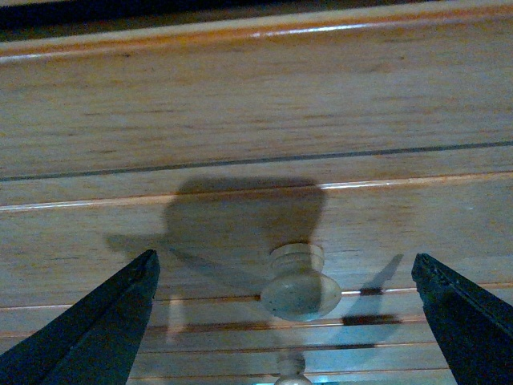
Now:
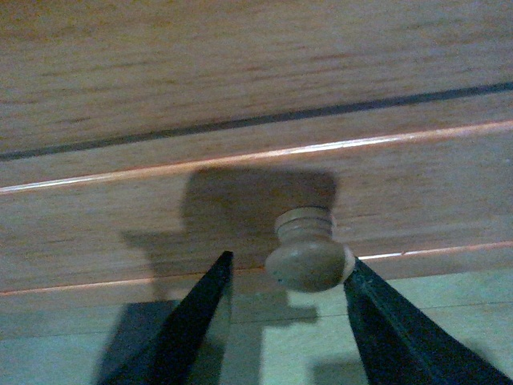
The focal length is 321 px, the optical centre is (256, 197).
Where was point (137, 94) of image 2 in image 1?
moved
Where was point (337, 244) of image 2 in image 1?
moved
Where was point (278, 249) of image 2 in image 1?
moved
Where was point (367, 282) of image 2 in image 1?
on the gripper
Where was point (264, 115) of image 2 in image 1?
moved
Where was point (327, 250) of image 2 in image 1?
moved
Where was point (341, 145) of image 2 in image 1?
moved
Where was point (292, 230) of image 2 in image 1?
moved
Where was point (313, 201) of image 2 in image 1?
moved
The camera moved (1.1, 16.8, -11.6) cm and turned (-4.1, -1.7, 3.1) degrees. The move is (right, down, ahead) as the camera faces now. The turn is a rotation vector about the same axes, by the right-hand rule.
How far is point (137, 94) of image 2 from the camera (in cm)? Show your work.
Match in image 1: it moved, so can't triangulate
Depth ~ 6.0 cm
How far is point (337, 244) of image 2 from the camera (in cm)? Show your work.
Match in image 1: it moved, so can't triangulate
Depth ~ 8.1 cm
